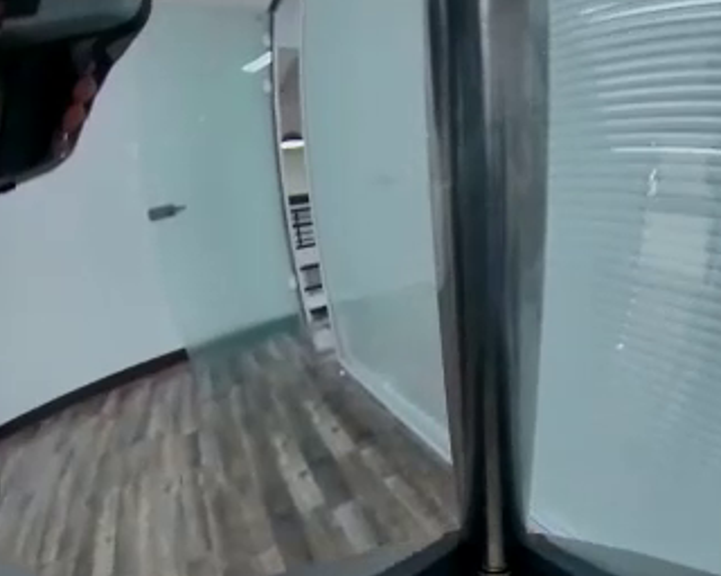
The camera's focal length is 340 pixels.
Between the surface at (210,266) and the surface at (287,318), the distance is 23.5 inches.
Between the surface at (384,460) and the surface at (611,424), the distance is 29.9 inches.
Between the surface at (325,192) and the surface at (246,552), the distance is 49.3 inches.
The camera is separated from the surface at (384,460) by 40.1 inches.
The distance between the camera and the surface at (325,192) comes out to 56.1 inches.
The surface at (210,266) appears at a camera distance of 87.4 inches.
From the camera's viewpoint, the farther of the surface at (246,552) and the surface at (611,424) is the surface at (246,552).
